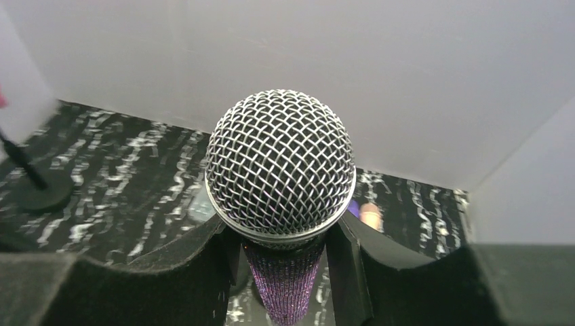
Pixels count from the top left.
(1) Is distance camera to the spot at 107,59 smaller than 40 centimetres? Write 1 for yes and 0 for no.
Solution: 0
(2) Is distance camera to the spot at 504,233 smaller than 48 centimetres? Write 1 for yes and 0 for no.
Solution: 0
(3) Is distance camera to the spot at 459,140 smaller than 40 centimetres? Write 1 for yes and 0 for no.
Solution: 0
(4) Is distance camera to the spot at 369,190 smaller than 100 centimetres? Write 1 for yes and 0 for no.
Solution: 1
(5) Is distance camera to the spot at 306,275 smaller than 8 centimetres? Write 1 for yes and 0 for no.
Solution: 0
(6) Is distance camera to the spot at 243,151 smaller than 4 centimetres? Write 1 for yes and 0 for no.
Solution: 0
